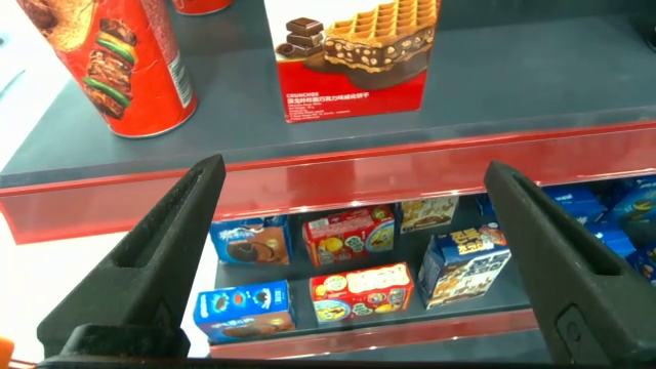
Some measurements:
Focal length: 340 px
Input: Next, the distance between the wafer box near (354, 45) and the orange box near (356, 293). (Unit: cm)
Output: 35.4
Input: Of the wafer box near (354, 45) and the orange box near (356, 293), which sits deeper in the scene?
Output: orange box
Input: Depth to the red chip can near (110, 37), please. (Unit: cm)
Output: 18.1
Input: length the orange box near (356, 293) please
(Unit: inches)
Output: 5.5
